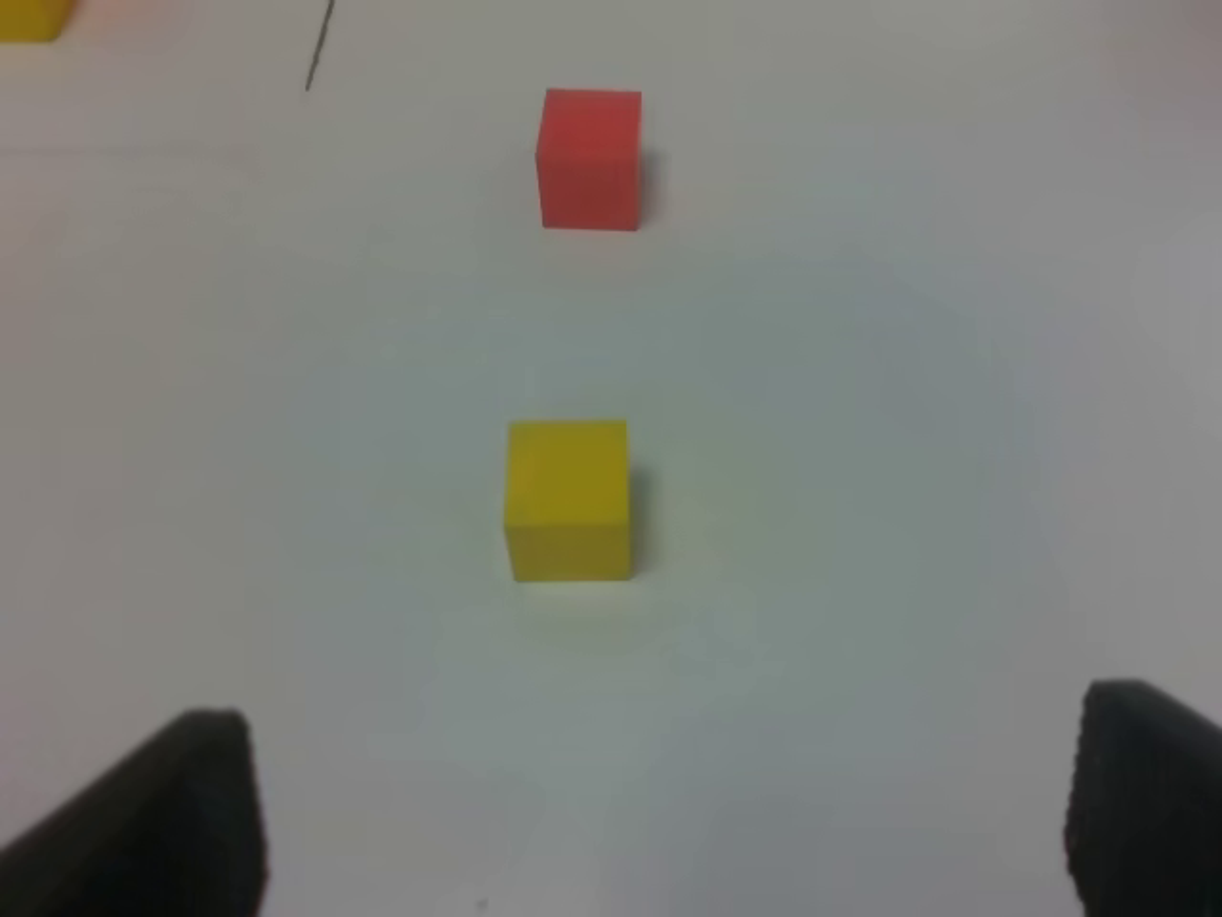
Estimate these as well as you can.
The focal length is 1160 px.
(1) Identify whichever of the yellow cube at (566, 476) and the red block at (587, 157) lies farther from the camera.
Solution: I'd go with the red block.
(2) Could you tell me the width of the yellow cube at (566, 476), in inches?
Solution: The yellow cube at (566, 476): about 1.5 in.
(3) Based on this photo, what's the distance between the red block at (587, 157) and the yellow cube at (566, 476), in inches?
Solution: The distance is about 6.1 in.
(4) Could you tell me whether the red block at (587, 157) would fit into a gap 2 in wide? True or false?
Solution: true
